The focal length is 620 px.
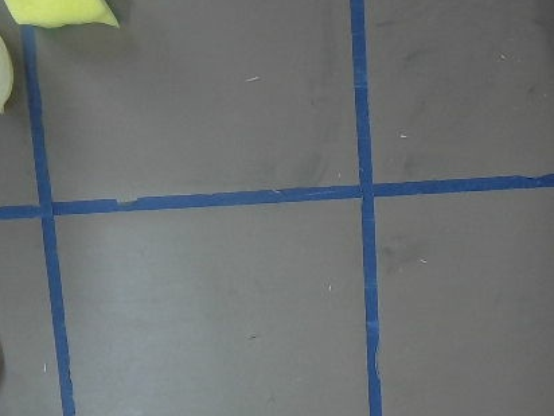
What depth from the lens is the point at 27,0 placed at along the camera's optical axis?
0.461m

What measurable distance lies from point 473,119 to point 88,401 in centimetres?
37.0

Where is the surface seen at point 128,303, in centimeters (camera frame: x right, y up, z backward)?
(-11.5, -7.4, -49.0)

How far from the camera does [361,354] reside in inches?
18.79

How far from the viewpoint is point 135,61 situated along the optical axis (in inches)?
18.68

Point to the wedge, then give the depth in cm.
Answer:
(55,2), 45.9 cm

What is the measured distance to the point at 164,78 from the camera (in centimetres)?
47.3

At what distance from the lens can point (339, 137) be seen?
1.524 feet

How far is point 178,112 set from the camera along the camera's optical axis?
47.4 cm

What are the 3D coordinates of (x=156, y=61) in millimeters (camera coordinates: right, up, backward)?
(-88, 107, -473)

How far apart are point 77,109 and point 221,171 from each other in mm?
116

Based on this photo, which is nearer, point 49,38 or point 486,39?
point 486,39

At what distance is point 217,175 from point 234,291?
8.9 centimetres

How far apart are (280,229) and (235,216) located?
3.5cm

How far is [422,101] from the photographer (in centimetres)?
45.7

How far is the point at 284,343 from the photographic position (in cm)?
48.2

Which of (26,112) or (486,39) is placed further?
(26,112)
